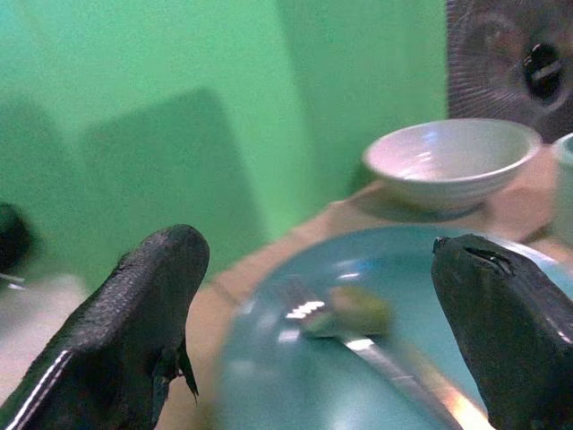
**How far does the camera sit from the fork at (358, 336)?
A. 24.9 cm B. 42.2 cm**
A.

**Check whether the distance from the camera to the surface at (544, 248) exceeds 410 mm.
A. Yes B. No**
B.

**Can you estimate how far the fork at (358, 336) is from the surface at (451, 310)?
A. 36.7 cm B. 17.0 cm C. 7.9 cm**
B.

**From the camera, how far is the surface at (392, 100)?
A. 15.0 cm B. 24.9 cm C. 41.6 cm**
C.

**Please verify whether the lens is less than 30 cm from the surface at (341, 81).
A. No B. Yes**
A.

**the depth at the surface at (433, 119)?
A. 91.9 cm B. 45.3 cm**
B.

